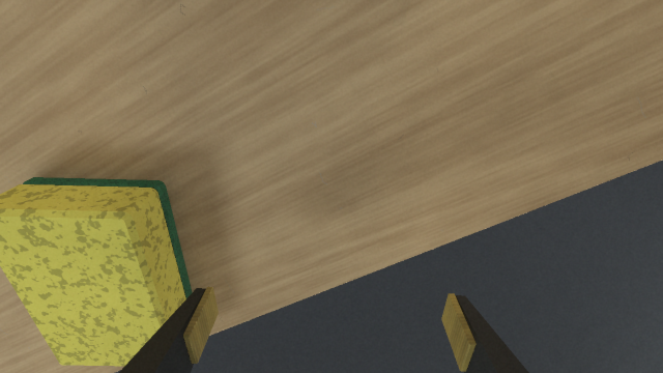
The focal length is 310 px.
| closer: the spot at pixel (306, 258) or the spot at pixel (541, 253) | The spot at pixel (306, 258). |
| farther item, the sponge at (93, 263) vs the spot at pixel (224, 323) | The spot at pixel (224, 323). |
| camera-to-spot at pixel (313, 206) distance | 5.8 inches. |
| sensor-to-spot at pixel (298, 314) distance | 43.7 inches. |
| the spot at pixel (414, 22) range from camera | 4.4 inches. |
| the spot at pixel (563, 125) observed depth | 5.1 inches. |
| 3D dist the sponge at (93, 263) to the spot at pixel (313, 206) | 3.6 inches. |
